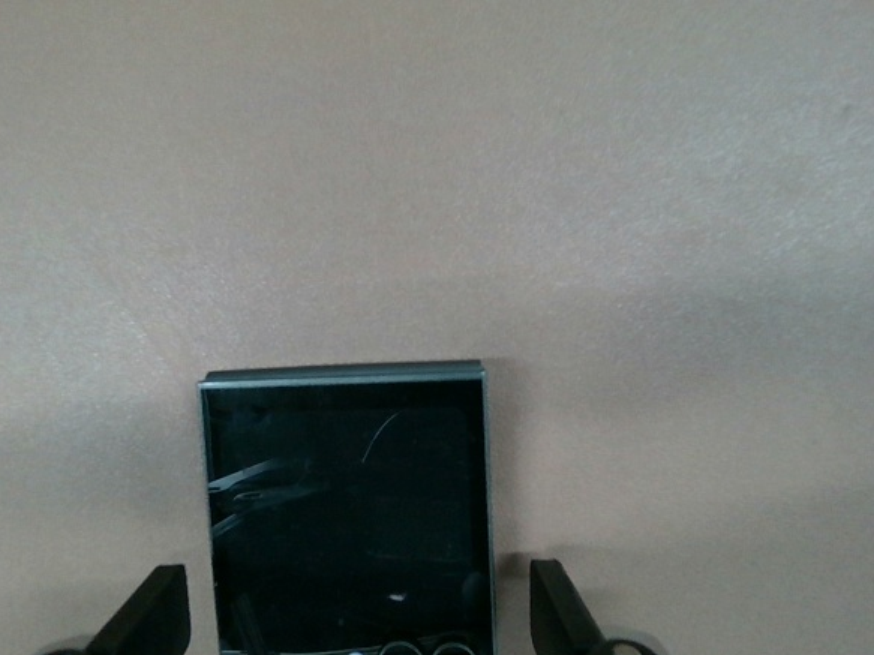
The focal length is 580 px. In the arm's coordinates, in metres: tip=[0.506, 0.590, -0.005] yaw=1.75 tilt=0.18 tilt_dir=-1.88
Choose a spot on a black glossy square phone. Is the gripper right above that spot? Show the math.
Black glossy square phone: pixel (350, 471)
Going straight down, the gripper lands at: (359, 573)
Offset right in the image ≈ 0.003 m
Offset up in the image ≈ 0.035 m
Image right, in the arm's axes = (cos(yaw), sin(yaw)) = (cos(1.75), sin(1.75)) = (-0.178, 0.984)
Image up, in the arm's axes = (-sin(yaw), cos(yaw)) = (-0.984, -0.178)
Move = offset right * image right + offset up * image up = 0.003 * (-0.178, 0.984) + 0.035 * (-0.984, -0.178) = (-0.035, -0.003) m
Target = tip + move = (0.506, 0.590) + (-0.035, -0.003) = (0.471, 0.587) m
Length of the move = sqrt((-0.035)^2 + (-0.003)^2) = 0.035 m
Lined up (within 0.02 m)? 0.035 >= 0.02, so no
